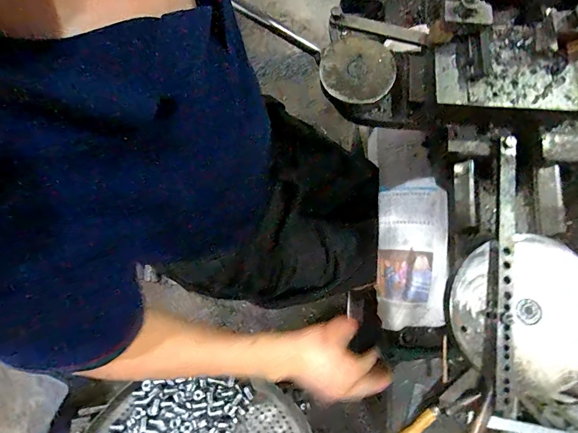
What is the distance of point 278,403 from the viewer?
0.566m

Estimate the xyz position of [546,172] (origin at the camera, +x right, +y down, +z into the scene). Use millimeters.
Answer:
(362, -62, 445)

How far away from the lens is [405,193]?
0.557m

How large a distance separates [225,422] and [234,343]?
263mm

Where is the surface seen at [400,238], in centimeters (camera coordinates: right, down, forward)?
(18.8, 3.7, 54.3)

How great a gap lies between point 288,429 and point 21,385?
1206mm

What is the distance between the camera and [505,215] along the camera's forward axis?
1.324ft

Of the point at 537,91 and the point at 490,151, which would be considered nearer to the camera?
the point at 537,91

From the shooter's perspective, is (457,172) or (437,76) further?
(457,172)

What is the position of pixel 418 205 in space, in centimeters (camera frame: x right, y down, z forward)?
(21.8, -1.8, 54.3)

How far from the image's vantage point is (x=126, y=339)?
1.042 ft

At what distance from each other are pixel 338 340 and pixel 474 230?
245mm

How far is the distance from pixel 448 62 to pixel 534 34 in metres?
0.113

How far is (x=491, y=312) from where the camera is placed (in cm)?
39.0

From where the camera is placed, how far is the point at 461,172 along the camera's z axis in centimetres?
44.9

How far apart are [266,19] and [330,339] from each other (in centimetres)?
43.8

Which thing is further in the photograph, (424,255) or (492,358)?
(424,255)

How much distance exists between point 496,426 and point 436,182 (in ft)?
1.206

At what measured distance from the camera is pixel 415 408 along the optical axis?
0.498 m

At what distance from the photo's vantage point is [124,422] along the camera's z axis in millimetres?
563

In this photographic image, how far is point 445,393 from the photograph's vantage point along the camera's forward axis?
1.615 ft
